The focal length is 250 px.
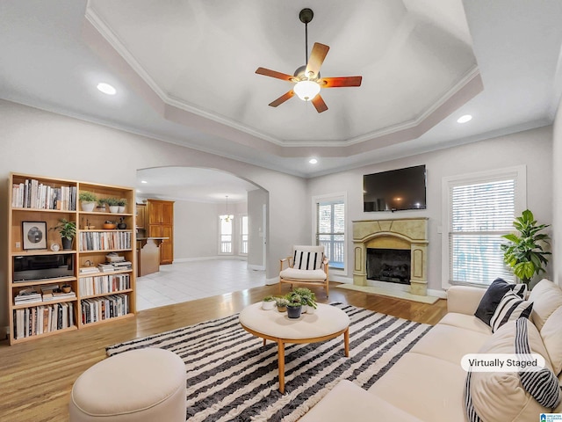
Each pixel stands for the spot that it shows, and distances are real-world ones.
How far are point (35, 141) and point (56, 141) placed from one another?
0.19 meters

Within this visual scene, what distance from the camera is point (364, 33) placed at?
8.79ft

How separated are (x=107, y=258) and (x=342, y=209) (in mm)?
4613

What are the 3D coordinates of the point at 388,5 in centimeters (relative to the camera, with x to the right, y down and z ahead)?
(101, -192, 237)

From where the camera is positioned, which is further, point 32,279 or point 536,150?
point 536,150

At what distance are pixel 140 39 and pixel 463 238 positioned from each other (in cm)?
522

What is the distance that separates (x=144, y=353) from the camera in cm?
162

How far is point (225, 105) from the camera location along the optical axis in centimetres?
376

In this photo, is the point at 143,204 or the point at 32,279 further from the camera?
the point at 143,204

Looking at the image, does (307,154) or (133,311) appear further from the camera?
(307,154)

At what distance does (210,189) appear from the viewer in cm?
865

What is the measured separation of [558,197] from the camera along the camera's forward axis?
2.82 metres

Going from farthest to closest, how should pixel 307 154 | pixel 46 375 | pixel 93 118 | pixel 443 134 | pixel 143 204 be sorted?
pixel 143 204 > pixel 307 154 > pixel 443 134 > pixel 93 118 > pixel 46 375

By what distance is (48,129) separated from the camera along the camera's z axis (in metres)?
3.09

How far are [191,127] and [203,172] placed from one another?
2736 mm

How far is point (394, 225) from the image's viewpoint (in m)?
4.94

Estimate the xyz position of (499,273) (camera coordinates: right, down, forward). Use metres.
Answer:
(3.31, 0.95, 3.83)

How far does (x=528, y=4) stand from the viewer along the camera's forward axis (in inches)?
65.3

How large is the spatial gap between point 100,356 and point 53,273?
1.31 m

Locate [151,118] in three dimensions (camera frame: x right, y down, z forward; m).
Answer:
(-1.73, -1.24, 3.37)

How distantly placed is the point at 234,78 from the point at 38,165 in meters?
2.60

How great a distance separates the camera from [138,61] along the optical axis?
2.77 metres

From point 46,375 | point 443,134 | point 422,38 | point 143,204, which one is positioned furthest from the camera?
point 143,204
